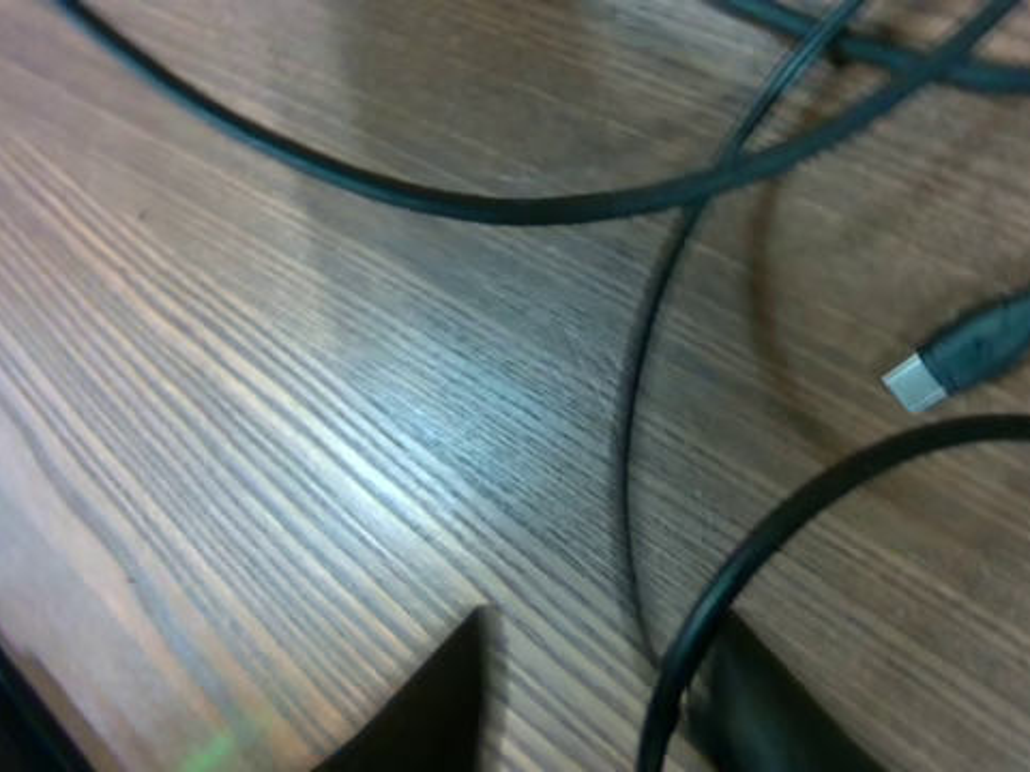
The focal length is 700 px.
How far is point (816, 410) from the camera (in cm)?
12.6
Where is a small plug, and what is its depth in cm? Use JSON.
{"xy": [981, 344], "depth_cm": 11.1}
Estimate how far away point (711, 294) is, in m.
0.13
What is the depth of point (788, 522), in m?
0.13
